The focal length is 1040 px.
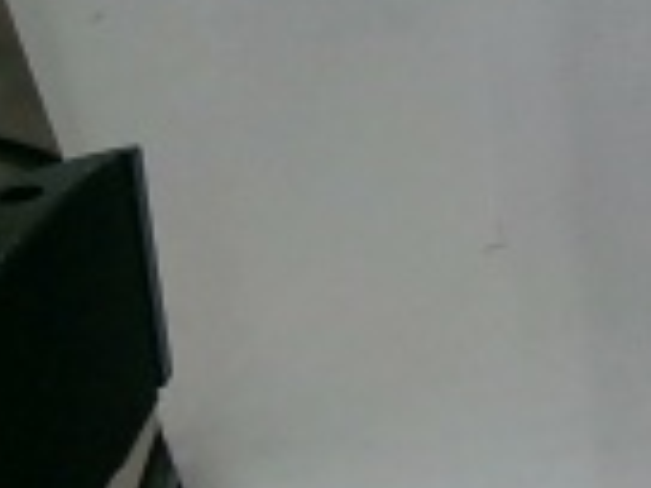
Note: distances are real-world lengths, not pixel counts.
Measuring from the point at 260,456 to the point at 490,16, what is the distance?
0.468 ft

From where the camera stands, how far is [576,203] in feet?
0.837

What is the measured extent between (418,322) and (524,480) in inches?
2.35

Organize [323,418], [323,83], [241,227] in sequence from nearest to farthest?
[323,83] < [241,227] < [323,418]

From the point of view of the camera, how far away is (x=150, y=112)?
0.855 ft

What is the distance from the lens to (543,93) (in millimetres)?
242

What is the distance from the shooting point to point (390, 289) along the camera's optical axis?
275 millimetres

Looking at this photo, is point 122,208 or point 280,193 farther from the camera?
point 280,193

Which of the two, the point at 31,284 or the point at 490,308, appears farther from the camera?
the point at 490,308

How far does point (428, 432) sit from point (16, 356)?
0.734ft

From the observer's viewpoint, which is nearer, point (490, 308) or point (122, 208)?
point (122, 208)

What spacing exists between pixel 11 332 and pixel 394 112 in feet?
0.584

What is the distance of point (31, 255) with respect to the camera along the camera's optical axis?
0.273ft

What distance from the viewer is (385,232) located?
0.876ft

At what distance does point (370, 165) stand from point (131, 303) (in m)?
0.163

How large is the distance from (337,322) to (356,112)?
0.060 metres

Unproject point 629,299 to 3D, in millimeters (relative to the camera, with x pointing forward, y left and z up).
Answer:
(266, -79, -15)

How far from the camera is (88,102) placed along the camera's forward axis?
0.262 metres

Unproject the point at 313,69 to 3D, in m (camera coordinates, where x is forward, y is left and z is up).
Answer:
(0.249, 0.002, 0.041)

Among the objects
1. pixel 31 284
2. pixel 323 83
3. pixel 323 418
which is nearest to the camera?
pixel 31 284

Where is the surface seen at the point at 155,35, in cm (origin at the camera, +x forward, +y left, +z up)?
(25.1, 3.9, 4.9)

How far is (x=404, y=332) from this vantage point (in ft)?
0.921

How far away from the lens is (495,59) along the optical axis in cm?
24.0
